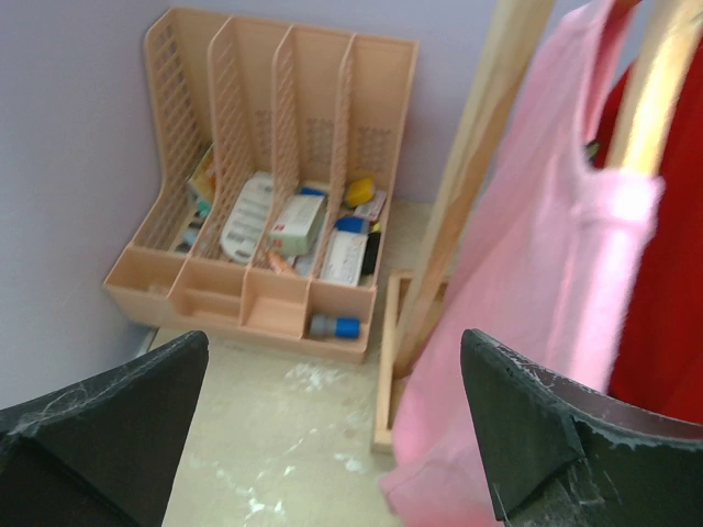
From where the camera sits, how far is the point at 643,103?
14.7cm

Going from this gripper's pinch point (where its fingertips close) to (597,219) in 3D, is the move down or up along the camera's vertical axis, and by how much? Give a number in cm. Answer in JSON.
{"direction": "up", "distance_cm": 4.1}

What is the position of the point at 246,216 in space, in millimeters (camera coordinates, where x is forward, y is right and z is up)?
(667, -173, 79)

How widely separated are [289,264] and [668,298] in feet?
1.450

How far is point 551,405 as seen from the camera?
0.081 metres

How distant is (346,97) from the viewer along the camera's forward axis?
1.845 ft

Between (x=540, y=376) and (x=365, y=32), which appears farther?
(x=365, y=32)

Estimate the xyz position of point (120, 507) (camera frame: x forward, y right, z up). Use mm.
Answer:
(92, -52, -52)

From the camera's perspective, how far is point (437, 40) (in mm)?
541

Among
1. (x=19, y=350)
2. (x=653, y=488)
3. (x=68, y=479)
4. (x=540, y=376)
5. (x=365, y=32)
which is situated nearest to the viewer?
(x=653, y=488)

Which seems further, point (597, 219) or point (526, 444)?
point (597, 219)

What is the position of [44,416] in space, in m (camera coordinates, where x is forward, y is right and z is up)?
(0.075, -0.055, -0.026)

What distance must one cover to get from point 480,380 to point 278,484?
430 millimetres

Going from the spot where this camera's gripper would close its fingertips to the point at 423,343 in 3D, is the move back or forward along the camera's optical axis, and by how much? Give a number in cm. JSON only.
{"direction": "forward", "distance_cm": 31.0}

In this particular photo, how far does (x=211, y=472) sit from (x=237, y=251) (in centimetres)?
29.7

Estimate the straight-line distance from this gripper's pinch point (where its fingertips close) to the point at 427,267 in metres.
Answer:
0.216

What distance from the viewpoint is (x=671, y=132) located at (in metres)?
0.344

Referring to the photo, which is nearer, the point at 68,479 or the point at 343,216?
the point at 68,479

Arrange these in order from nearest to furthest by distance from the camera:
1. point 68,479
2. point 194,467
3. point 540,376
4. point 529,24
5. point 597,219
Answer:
point 68,479
point 540,376
point 597,219
point 529,24
point 194,467

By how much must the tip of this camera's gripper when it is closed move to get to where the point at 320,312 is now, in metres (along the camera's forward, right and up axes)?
(0.424, -0.041, -0.035)

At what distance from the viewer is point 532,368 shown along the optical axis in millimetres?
104

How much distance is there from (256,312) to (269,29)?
1.216 ft

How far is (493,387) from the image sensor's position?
11.3 cm

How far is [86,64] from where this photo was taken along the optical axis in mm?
436

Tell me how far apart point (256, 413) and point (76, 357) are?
0.714 feet

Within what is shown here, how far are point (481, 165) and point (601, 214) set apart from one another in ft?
0.413

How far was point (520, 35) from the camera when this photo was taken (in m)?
0.199
